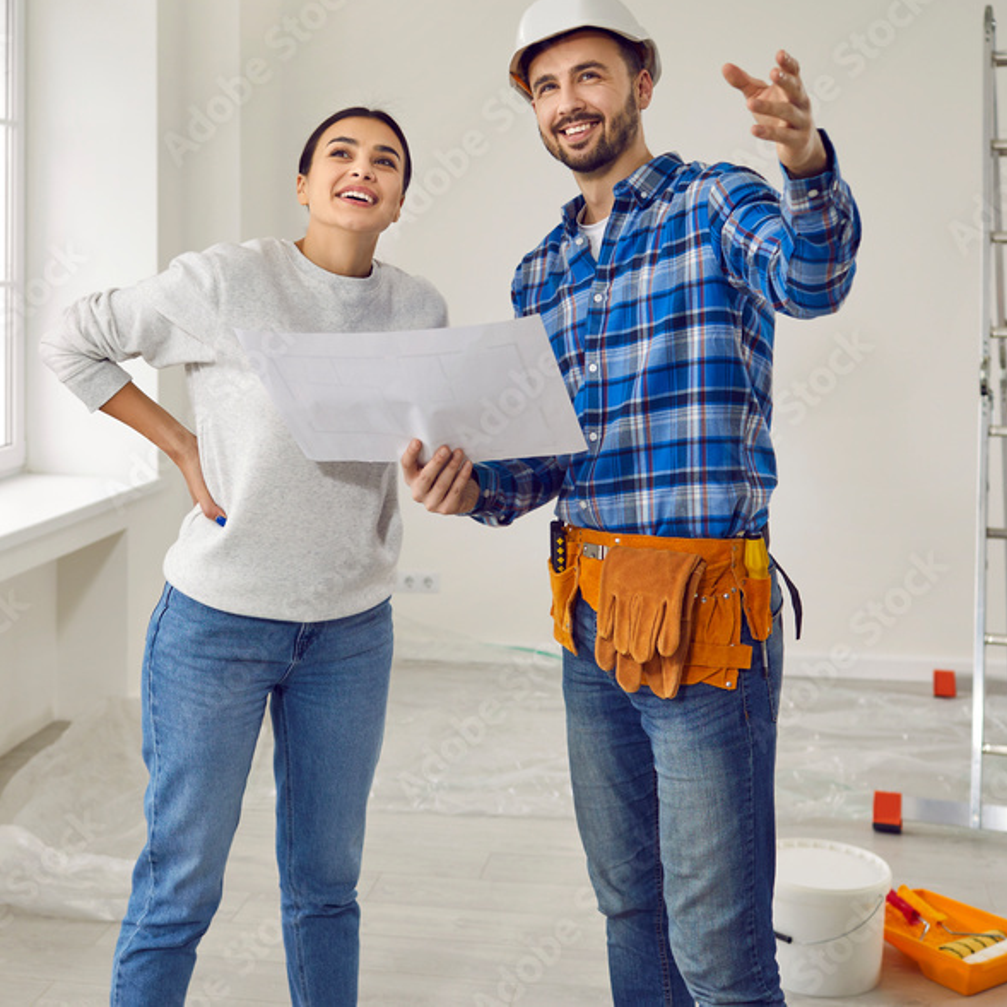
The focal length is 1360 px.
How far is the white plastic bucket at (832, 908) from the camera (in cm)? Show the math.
Opposite edges: (829, 840), (829, 997)
Physical size ≈ 26.7 cm
Apparent size = 997 - 840 = 157 px
Distance = focal length * physical size / apparent size = 1360 * 26.7 / 157 = 231.3 cm
